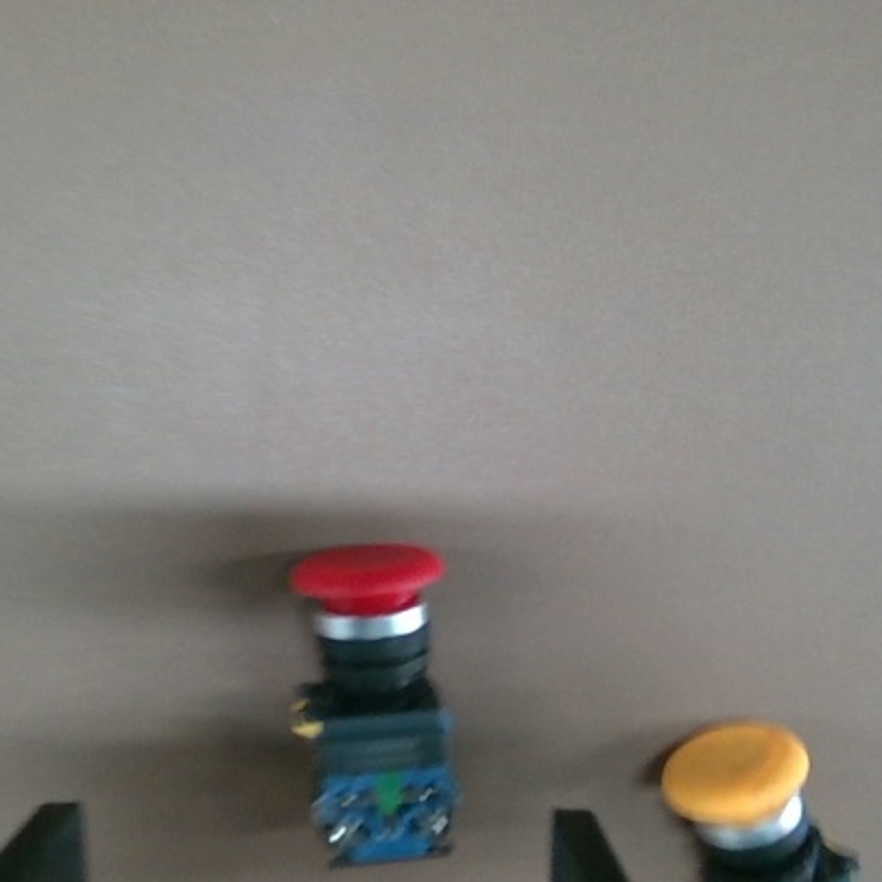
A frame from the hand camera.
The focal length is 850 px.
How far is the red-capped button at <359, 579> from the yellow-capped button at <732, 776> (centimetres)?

About 12.0cm.

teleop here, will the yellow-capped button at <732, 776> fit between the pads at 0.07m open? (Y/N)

Y

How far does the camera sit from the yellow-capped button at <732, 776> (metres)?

Its depth is about 0.235m.

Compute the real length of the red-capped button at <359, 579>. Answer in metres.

About 0.038m.

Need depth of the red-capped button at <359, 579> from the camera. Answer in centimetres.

Around 21.5cm.

